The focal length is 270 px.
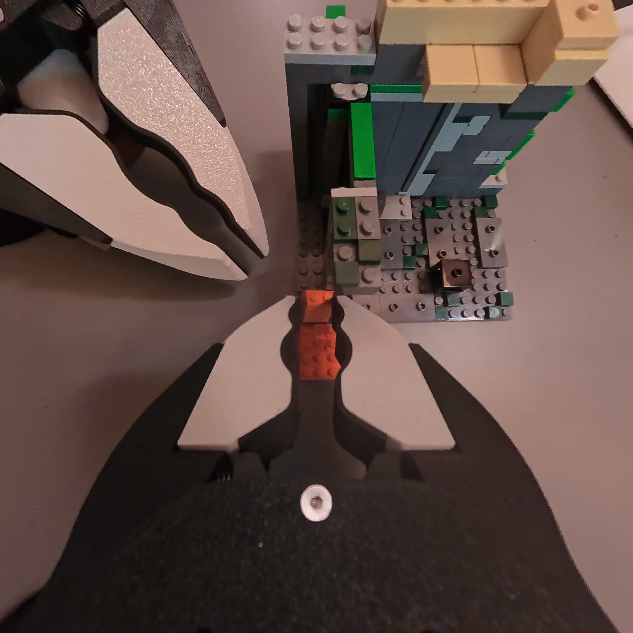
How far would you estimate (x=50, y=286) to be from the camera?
0.523ft

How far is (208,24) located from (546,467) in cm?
37.0

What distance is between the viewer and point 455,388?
78mm

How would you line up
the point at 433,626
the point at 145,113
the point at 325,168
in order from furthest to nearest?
the point at 325,168 > the point at 145,113 > the point at 433,626

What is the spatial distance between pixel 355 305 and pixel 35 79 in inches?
5.57

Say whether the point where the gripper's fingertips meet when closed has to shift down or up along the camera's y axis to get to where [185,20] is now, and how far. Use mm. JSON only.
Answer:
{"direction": "up", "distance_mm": 212}

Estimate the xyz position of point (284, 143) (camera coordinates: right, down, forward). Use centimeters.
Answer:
(-2.2, -11.9, 18.2)

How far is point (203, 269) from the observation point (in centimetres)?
12.5

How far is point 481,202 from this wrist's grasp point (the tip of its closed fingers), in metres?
0.127

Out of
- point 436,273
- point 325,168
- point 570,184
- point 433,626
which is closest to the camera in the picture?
point 433,626

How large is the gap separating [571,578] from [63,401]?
0.690 feet

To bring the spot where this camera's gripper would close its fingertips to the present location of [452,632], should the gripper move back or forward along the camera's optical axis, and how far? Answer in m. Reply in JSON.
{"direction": "back", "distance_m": 0.108}

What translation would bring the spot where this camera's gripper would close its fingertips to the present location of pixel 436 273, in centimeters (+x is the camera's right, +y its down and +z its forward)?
(7.2, -1.7, 1.5)

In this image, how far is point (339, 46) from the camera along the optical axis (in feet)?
0.297

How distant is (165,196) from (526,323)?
24.2 centimetres

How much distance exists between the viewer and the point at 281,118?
0.185 meters

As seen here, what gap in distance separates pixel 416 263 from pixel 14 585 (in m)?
0.270

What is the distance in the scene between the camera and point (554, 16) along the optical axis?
0.252 ft

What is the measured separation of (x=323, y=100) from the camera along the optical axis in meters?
0.108

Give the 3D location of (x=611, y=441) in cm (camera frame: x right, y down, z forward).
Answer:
(16.7, 7.1, 15.1)

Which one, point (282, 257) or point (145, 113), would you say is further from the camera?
point (282, 257)

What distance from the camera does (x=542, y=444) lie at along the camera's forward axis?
15.0cm

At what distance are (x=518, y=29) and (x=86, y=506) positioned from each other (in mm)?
172

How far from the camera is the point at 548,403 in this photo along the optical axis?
0.506 ft

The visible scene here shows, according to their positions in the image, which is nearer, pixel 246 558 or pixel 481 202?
pixel 246 558

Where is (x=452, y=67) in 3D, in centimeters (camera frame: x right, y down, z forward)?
(4.4, -8.1, 8.6)
